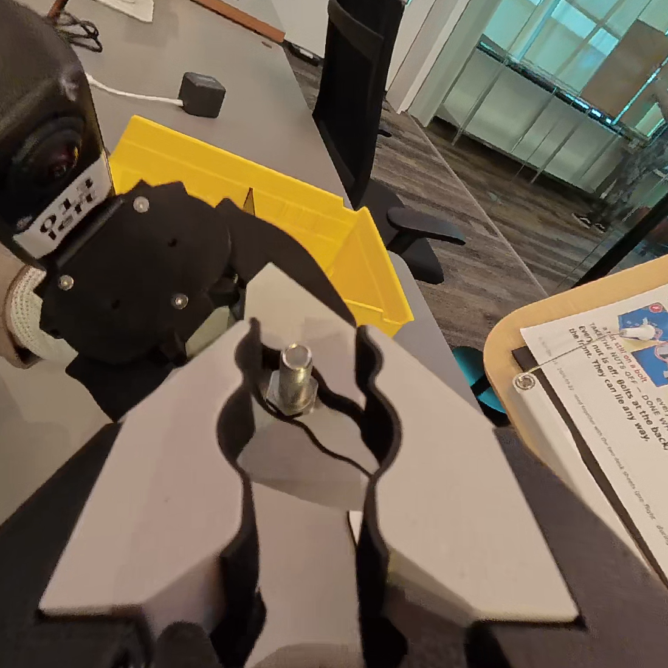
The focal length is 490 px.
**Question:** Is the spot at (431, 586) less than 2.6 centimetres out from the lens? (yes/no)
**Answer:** No.

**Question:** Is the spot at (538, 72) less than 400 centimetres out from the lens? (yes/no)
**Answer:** No.

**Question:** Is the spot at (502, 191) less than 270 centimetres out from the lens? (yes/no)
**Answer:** No.

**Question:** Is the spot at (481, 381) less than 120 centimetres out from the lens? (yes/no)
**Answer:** No.

